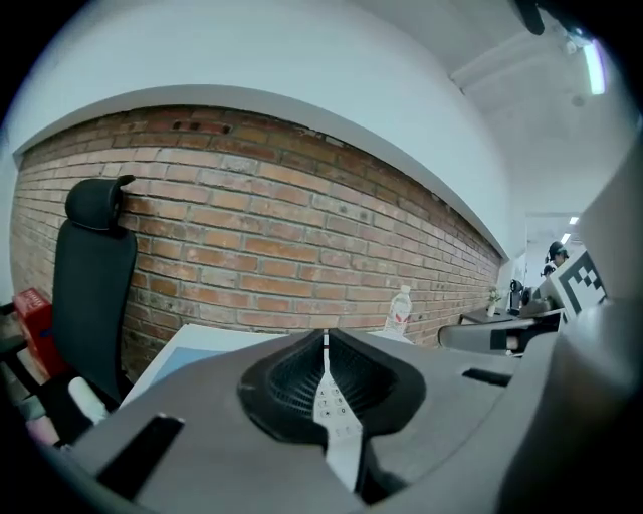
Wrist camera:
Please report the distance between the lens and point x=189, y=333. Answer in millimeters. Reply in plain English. The depth of point x=189, y=333 is 328 millimeters.
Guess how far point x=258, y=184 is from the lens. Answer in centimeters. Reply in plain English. The distance between the lens and point x=258, y=184 is 41.8 centimeters.
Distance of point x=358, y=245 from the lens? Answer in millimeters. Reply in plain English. Point x=358, y=245 lies at roughly 550 millimeters from the camera.
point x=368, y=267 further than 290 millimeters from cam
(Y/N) Y
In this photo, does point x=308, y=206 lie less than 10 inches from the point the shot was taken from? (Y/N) N
